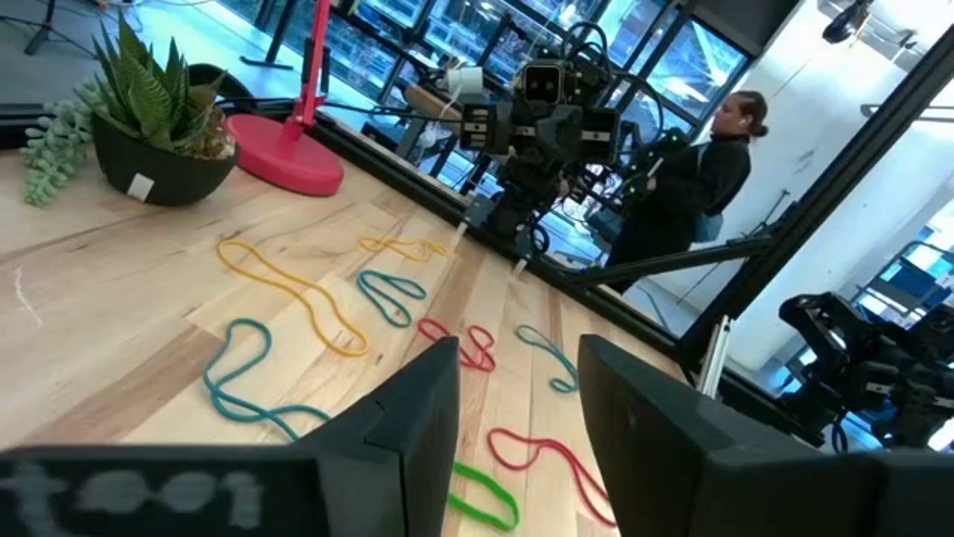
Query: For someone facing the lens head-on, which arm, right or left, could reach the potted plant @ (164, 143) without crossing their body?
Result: right
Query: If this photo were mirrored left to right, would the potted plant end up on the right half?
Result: yes
